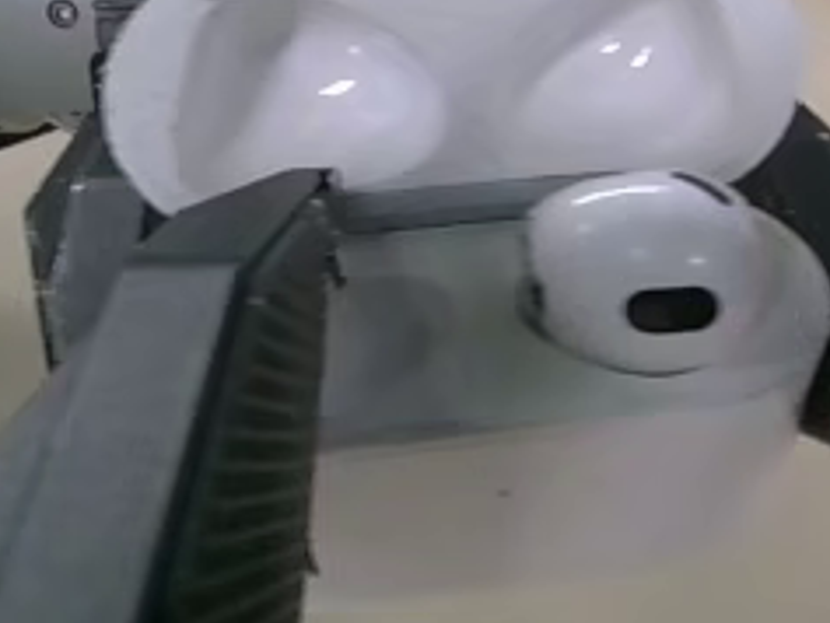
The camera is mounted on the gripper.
- Would a ruler show the earbud at (x=653, y=267) as wider than 3 cm? Return JSON.
- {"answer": false}
- In this picture, how far from the camera is the earbud at (x=653, y=267) (centimetres)? Roughly is fine. Return JSON.
- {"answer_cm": 11}
